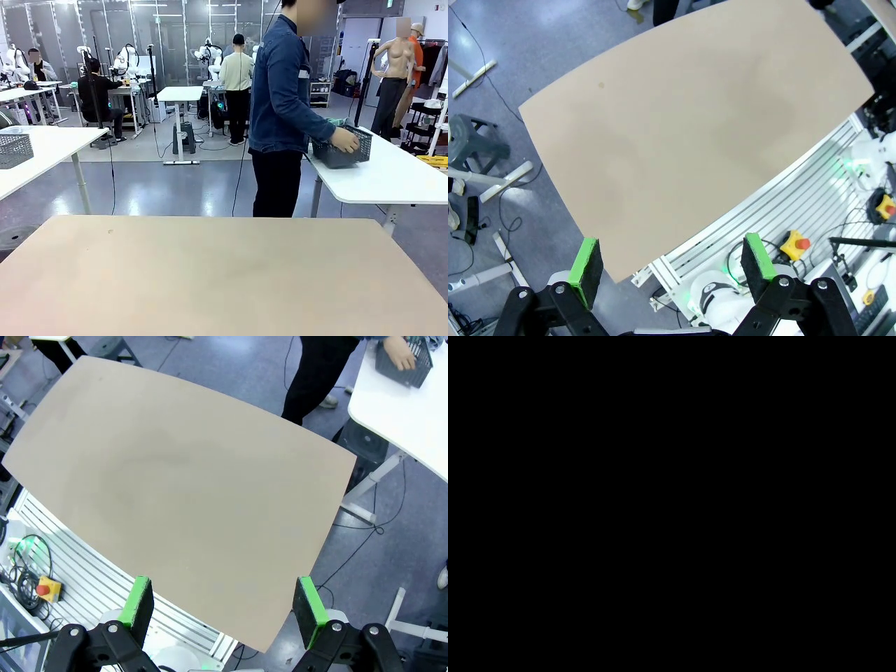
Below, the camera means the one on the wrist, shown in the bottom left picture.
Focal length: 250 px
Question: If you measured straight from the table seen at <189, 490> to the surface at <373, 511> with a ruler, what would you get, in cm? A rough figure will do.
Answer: 140

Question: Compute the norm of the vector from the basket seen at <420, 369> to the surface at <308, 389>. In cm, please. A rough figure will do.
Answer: 58

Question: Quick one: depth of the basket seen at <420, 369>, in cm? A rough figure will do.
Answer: 63

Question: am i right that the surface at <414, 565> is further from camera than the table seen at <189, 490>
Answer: Yes.

